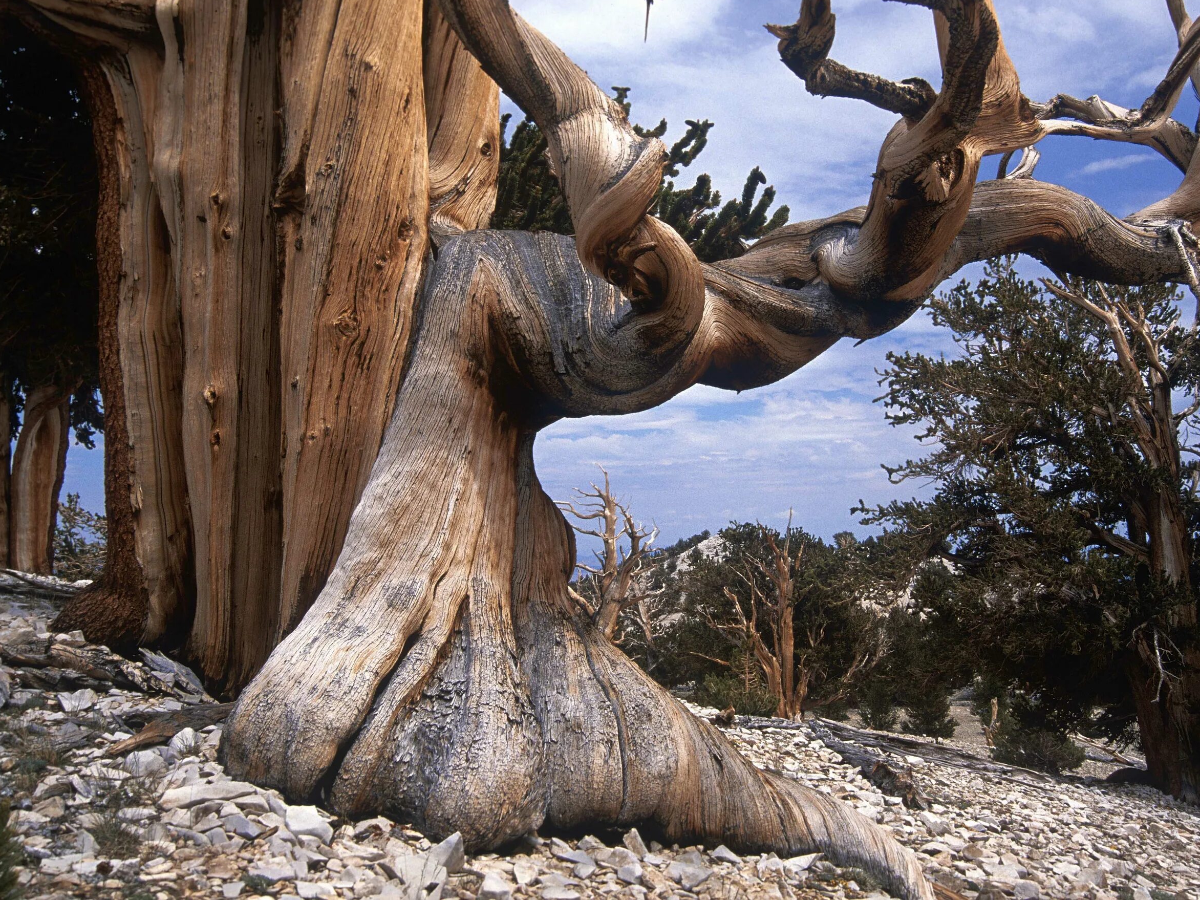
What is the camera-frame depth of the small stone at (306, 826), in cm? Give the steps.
Edge pixels: (285, 816), (333, 829)
True size parallel to the image plane ≈ 14.4 cm
Apparent size = √((333 - 285)² + (829 - 816)²) = 50 px
Focal length ≈ 960 px
Distance from the camera = focal length · true size / apparent size = 960 · 14.4 / 50 = 276.5 cm
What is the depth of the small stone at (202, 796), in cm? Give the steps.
Edge pixels: (159, 804), (253, 785)
True size parallel to the image plane ≈ 28.3 cm
Apparent size = √((253 - 159)² + (804 - 785)²) = 96 px
Distance from the camera = focal length · true size / apparent size = 960 · 28.3 / 96 = 283.0 cm
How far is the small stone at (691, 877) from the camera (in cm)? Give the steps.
Edge pixels: (670, 862), (707, 878)
True size parallel to the image plane ≈ 13.5 cm
Apparent size = √((707 - 670)² + (878 - 862)²) = 40 px
Distance from the camera = focal length · true size / apparent size = 960 · 13.5 / 40 = 324.0 cm
